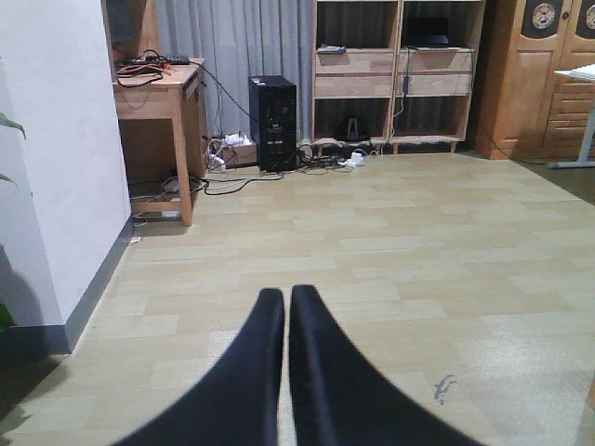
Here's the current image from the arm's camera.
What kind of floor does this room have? The room has a pale, shiny floor with a wood-plank look.
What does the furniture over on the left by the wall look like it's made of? It looks like it's made of wood with a reddish-brown finish.
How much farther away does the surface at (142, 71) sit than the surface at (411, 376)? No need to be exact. 0.9 m
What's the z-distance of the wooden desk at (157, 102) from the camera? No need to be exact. 2.1 m
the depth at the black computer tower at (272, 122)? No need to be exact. 3.0 m
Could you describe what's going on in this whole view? This is an indoor room with a wide stretch of empty floor in the middle and wooden furniture along the far side. A tall black box stands near a grey curtain, with loose cables trailing around it. A dark, blurry part that is probably the gripper pokes in from the bottom, and some green leaves show at the left edge.
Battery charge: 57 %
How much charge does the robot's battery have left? The battery is at 57 %.
